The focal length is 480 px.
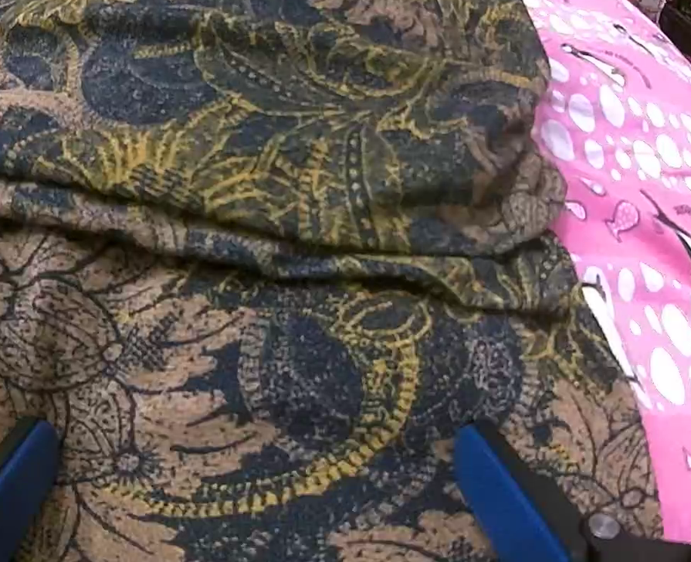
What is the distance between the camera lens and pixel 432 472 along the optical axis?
0.102 m

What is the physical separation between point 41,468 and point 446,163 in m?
0.134

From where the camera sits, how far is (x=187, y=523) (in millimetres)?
85

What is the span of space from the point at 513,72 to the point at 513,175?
5.6 cm

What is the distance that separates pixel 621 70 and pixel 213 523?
1.076 ft

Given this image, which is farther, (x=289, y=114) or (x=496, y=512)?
(x=289, y=114)

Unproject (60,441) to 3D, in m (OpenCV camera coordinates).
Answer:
(-0.062, 0.036, 0.086)

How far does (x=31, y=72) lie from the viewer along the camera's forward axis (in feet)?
0.443

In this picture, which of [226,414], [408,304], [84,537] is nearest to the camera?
[84,537]

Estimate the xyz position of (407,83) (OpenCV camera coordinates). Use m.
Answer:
(0.025, -0.072, 0.165)

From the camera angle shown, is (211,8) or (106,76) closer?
(106,76)

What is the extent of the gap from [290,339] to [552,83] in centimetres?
20.9

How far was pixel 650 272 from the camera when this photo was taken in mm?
176

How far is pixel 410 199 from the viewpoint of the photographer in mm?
135

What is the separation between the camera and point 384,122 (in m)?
0.152

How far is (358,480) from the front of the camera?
9.8 centimetres

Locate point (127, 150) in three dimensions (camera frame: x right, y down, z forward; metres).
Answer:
(-0.060, -0.037, 0.119)

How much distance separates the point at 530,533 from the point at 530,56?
190 millimetres

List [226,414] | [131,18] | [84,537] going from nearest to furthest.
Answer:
[84,537] < [226,414] < [131,18]

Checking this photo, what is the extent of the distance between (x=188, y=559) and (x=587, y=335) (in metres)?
0.124

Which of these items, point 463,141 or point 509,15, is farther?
point 509,15

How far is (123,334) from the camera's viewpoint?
104mm

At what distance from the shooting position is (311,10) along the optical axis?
6.87 inches
